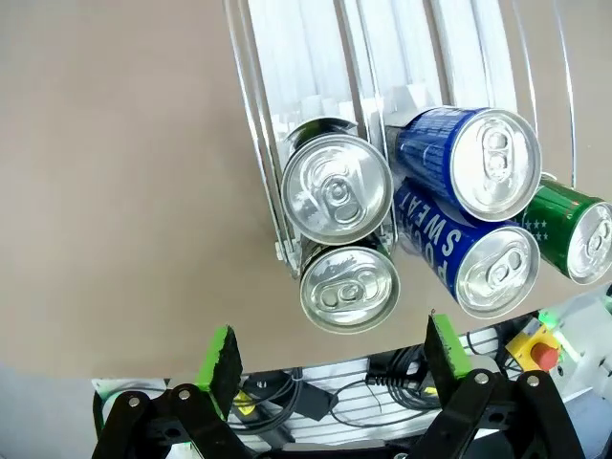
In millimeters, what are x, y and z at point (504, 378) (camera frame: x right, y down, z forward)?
(64, 46, 92)

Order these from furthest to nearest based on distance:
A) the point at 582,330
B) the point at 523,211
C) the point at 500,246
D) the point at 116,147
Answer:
1. the point at 582,330
2. the point at 116,147
3. the point at 523,211
4. the point at 500,246

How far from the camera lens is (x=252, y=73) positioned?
25.1 centimetres

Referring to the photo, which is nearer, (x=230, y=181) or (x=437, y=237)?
(x=437, y=237)

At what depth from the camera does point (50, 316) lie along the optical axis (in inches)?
12.90

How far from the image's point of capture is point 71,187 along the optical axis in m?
0.279

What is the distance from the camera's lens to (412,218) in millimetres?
225

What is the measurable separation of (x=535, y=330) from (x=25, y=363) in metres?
0.784

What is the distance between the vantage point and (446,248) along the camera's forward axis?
0.171 m

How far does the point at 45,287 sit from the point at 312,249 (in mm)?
332

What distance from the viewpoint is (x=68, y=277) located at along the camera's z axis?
311mm

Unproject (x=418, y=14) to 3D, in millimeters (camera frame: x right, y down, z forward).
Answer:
(91, -177, 230)

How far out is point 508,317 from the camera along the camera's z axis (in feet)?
1.093

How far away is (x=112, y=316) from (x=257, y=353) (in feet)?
0.532

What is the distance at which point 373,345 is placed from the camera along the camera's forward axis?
1.114 feet

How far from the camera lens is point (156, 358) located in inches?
13.51

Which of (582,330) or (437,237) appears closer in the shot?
(437,237)

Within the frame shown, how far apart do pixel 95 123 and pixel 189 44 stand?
0.111 metres

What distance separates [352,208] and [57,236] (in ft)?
1.014

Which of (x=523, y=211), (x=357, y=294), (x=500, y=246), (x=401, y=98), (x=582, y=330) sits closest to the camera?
(x=500, y=246)

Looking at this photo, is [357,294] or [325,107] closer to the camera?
[357,294]

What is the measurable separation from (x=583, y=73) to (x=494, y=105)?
0.445ft

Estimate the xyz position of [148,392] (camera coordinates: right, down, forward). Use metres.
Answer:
(-0.271, 0.273, 0.514)
